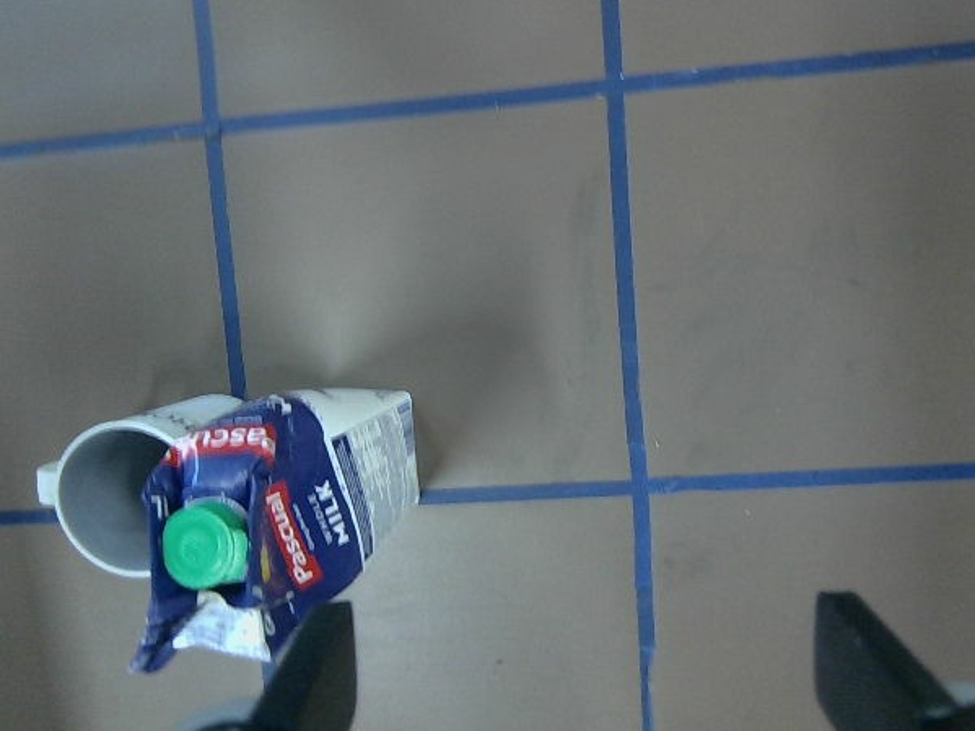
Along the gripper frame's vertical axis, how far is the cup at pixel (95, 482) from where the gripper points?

You'd move 1.9 in down.

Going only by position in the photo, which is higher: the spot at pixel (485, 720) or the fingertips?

The fingertips are higher in the photo.

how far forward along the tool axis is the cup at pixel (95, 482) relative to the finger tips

Roughly 9.8 in.

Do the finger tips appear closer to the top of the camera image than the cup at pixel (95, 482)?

No.

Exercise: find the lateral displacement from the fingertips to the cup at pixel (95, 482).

Just about 9.8 in to the left.

